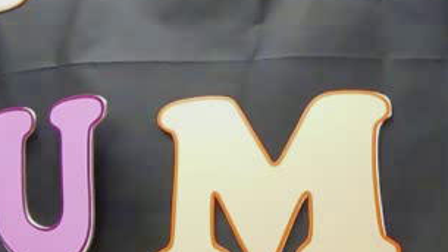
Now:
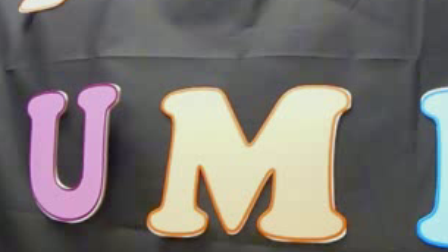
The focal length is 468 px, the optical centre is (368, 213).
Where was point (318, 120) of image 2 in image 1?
[354, 132]
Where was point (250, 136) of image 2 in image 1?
[274, 154]
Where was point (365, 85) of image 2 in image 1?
[404, 90]
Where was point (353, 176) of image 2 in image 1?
[401, 195]
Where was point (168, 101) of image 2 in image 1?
[165, 115]
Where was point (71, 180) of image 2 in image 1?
[48, 217]
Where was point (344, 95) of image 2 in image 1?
[382, 102]
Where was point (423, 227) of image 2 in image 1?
out of view
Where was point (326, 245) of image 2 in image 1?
out of view
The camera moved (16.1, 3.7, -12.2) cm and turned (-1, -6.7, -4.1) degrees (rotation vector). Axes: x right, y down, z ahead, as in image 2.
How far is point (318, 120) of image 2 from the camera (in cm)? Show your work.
Match in image 1: (354, 132)
Lens distortion: too large to triangulate
Estimated depth ≈ 81.0 cm
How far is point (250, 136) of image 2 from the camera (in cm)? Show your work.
Match in image 1: (274, 154)
Lens distortion: too large to triangulate
Estimated depth ≈ 81.5 cm
